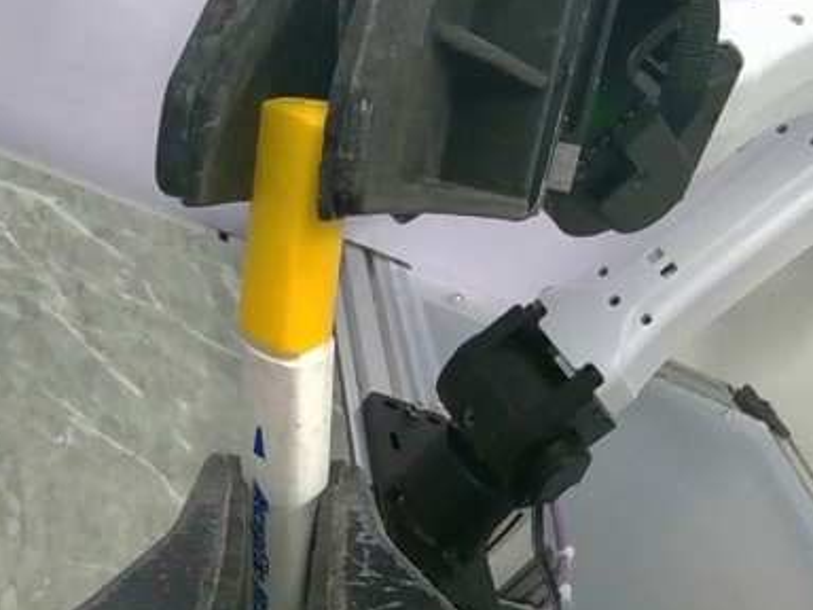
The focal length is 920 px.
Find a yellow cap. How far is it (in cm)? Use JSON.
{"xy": [297, 242], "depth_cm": 11.0}
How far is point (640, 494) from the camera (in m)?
0.731
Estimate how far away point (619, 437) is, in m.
0.784
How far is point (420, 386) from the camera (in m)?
0.674
